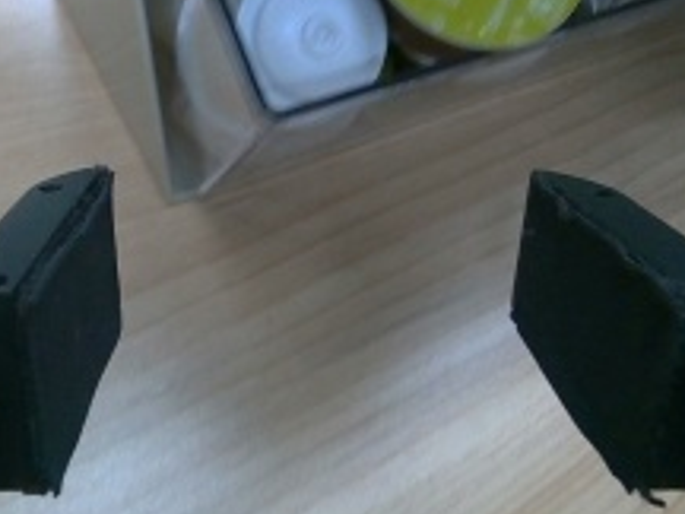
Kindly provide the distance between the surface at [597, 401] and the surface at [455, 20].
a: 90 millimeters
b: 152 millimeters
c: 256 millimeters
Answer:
a
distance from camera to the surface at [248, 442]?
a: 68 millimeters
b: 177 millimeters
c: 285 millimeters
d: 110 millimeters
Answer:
b
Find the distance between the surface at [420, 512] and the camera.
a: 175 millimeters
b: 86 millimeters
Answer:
a
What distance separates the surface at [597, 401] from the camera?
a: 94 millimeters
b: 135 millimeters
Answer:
a
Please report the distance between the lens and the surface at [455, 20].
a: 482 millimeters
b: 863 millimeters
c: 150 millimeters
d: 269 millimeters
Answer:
c
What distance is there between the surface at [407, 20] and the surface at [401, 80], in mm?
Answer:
17 millimeters
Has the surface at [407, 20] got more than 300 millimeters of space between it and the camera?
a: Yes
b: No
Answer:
b
